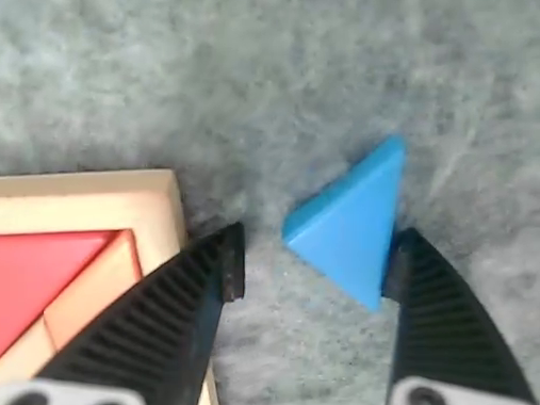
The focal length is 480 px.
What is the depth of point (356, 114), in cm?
10.4
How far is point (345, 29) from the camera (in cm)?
9.5
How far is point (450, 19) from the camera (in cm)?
9.3
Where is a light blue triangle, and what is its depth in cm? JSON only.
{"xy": [340, 231], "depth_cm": 11.3}
